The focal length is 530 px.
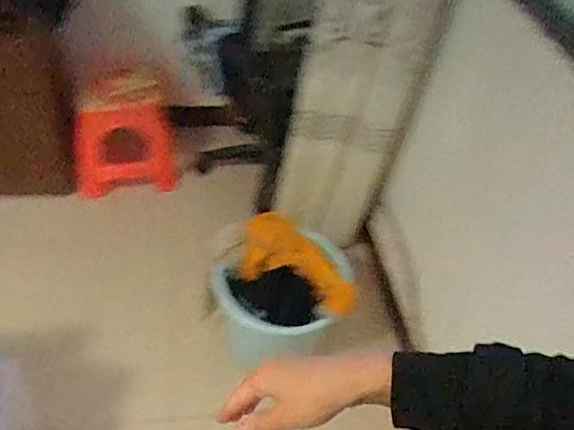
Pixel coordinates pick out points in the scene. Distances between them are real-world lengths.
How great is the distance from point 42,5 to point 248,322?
0.93 m

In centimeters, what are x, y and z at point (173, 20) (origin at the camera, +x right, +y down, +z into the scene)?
(-26.8, -45.9, 124.9)

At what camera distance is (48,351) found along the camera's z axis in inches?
51.19

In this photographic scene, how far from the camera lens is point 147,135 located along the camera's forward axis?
1.64m

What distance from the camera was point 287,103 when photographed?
1.47 m

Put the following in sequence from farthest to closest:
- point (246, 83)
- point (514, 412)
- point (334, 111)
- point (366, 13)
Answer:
point (246, 83)
point (334, 111)
point (366, 13)
point (514, 412)

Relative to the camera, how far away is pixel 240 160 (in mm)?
1785

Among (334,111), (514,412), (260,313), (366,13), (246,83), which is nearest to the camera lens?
(514,412)

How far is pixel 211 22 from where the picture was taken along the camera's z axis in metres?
1.20

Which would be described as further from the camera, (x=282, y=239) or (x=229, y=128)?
(x=229, y=128)

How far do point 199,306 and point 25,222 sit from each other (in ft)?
1.97

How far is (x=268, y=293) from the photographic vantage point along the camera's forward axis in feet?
4.21

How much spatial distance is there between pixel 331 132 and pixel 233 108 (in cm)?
36.8

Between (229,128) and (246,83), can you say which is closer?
(246,83)

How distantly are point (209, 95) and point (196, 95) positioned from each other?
0.125 ft

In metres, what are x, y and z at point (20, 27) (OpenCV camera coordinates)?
(-0.686, -0.484, 1.348)

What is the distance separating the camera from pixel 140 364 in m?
1.34

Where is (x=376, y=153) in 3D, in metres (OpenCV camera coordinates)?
(0.246, -0.170, 1.476)

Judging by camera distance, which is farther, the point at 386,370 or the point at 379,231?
the point at 379,231

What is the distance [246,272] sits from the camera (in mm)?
1263

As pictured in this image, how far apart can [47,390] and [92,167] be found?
69.7 cm

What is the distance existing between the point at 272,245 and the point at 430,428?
33.57 inches

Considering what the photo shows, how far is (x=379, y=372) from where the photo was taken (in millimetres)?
414
